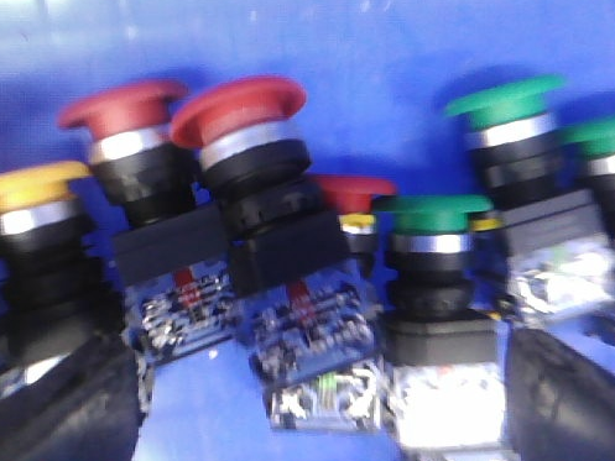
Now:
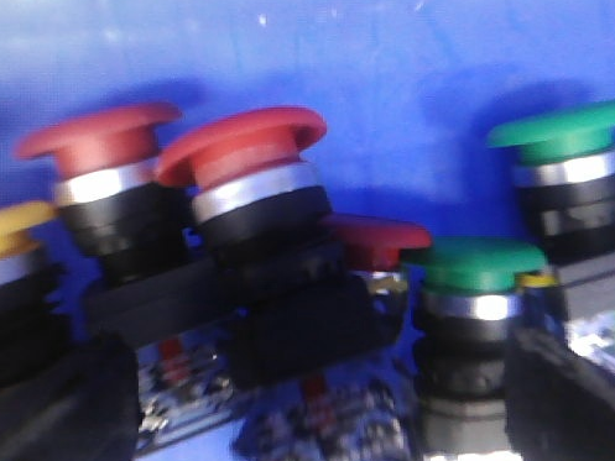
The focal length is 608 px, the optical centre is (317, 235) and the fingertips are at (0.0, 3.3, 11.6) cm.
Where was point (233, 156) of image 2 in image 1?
[230, 115]
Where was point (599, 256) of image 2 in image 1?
[536, 202]
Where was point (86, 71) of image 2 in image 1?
[109, 60]
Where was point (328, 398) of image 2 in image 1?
[308, 298]
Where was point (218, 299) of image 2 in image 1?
[221, 238]
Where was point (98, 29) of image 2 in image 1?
[120, 25]
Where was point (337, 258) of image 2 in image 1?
[314, 195]
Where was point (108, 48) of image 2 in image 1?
[128, 42]
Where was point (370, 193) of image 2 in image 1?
[349, 160]
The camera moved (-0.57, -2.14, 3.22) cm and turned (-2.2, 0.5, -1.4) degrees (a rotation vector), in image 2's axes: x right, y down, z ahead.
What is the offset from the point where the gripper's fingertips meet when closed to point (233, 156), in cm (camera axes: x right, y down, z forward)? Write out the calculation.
Same point in image 1: (230, 115)
Lens distortion: small
With the camera's turn undone = (230, 115) rotated by (2.2, -0.5, 1.4) degrees = (227, 88)
Shift in y = 88 - 156 = -68 px
Pixels from centre = 88 - 235 = -147 px
Depth = (focal length · move down - pixels from centre · move ahead) / shift = (608 · (-2.14) - (-147) · 3.22) / (-68) = (-1301.12 - (-473.34)) / (-68) = -827.78 / (-68) = 12.2 cm
Right of the camera = (x - centre x) · depth / focal length = (233 - 317) · 12.2 / 608 = -1.7 cm
Down from the camera = (y - centre y) · depth / focal length = (156 - 235) · 12.2 / 608 = -1.6 cm
From the fingertips = (right, down, depth) - fingertips = (-1.7, -1.6, 12.2) - (0.0, 3.3, 11.6) = (-1.7, -4.9, 0.6) cm
Between the fingers? no
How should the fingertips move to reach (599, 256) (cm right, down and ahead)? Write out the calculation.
Same point in image 1: (536, 202)
Lens distortion: small
With the camera's turn undone = (536, 202) rotated by (2.2, -0.5, 1.4) degrees = (532, 184)
Shift in y = 184 - 256 = -72 px
Pixels from centre = 184 - 235 = -51 px
Depth = (focal length · move down - pixels from centre · move ahead) / shift = (608 · (-2.14) - (-51) · 3.22) / (-72) = (-1301.12 - (-164.22)) / (-72) = -1136.9 / (-72) = 15.8 cm
Right of the camera = (x - centre x) · depth / focal length = (599 - 317) · 15.8 / 608 = 7.3 cm
Down from the camera = (y - centre y) · depth / focal length = (256 - 235) · 15.8 / 608 = 0.5 cm
From the fingertips = (right, down, depth) - fingertips = (7.3, 0.5, 15.8) - (0.0, 3.3, 11.6) = (7.3, -2.8, 4.2) cm
Between the fingers? no
